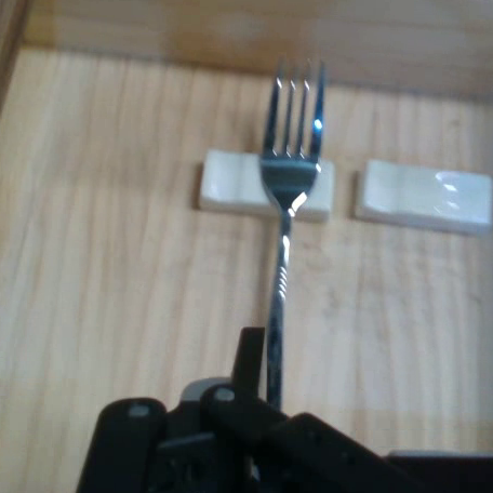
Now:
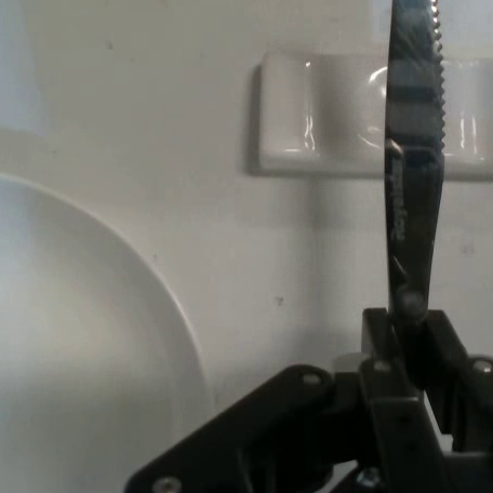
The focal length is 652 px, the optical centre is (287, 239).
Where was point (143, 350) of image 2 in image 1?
out of view
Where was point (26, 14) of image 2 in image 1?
out of view
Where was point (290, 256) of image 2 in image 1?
out of view
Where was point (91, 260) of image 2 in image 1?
out of view
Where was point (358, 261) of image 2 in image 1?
out of view
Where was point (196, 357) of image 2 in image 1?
out of view
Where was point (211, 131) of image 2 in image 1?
out of view
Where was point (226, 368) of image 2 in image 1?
out of view
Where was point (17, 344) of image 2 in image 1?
out of view
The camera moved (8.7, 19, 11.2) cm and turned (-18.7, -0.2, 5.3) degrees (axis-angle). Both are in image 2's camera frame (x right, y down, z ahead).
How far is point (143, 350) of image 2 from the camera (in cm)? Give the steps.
In image 1: out of view, so can't triangulate
Estimated depth ≈ 23.2 cm
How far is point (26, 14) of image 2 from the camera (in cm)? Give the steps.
In image 1: out of view, so can't triangulate
Estimated depth ≈ 24.3 cm
